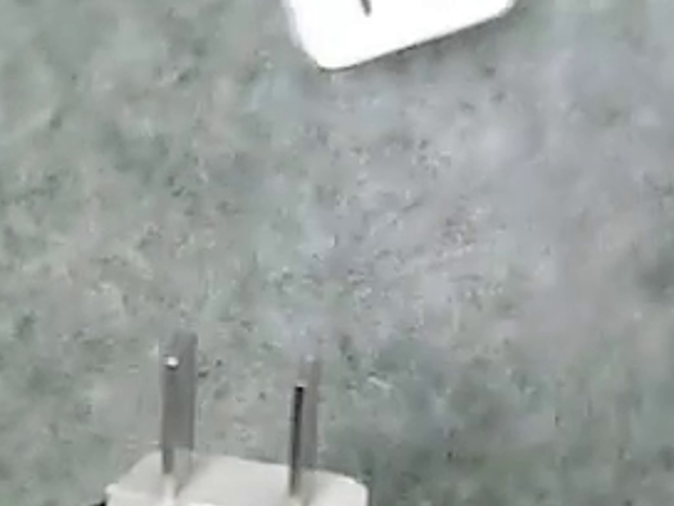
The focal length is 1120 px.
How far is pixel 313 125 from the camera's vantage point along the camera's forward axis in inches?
7.34

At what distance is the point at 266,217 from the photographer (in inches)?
7.41

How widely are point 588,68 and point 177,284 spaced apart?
0.253ft

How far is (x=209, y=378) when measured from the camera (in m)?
0.193

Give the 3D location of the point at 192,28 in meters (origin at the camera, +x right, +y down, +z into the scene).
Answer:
(-0.023, -0.036, 0.183)

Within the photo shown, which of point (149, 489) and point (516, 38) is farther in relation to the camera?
point (516, 38)

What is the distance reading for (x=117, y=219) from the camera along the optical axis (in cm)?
18.6

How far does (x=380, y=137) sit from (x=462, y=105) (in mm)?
14

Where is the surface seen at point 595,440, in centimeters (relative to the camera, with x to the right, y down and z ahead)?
(4.9, 3.5, 21.4)

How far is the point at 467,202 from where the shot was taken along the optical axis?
0.636ft

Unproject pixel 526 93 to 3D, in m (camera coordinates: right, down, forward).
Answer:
(0.031, -0.026, 0.192)

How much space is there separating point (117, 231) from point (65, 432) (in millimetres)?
38

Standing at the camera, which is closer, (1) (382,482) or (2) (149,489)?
(2) (149,489)

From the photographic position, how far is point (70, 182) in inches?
7.26

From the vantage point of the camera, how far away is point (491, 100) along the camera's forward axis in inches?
7.50

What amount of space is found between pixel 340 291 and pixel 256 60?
1.61 inches

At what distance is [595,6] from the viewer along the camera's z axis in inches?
7.55

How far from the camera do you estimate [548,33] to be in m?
0.191

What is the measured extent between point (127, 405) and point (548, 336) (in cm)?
7.6

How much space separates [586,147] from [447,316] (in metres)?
0.037
